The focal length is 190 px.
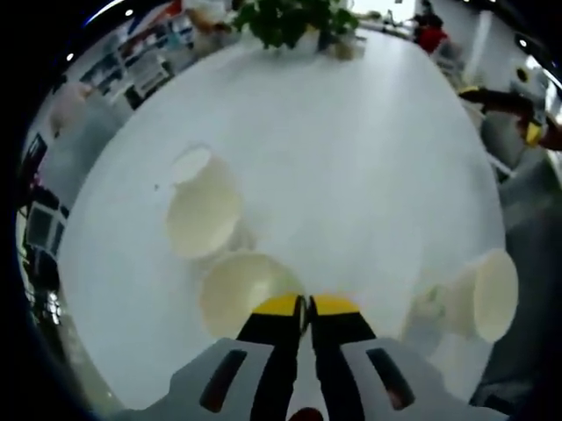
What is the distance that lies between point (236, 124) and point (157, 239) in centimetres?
24.0

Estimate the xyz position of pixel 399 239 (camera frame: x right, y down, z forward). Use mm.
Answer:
(117, 29, 198)

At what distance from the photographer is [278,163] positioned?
252mm

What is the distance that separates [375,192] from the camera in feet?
0.740

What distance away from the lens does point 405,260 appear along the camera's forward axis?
187mm

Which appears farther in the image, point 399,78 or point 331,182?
point 399,78

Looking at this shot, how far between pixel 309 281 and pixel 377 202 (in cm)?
12.6

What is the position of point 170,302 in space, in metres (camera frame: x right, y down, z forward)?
(-0.165, 0.110, 0.175)

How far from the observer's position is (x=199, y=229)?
5.12 inches

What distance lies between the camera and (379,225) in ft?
0.678

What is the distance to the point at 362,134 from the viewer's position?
0.895 ft

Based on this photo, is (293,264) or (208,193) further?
(293,264)

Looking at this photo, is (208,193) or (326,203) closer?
(208,193)

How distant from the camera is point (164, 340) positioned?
0.497ft

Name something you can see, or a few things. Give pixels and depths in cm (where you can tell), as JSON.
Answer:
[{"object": "white table", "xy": [351, 158], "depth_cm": 25.1}, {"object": "potted green plant", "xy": [290, 22]}, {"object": "monitor", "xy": [44, 228]}]

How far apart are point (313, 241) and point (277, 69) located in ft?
1.666

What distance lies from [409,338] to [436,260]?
100mm

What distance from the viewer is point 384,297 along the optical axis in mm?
172
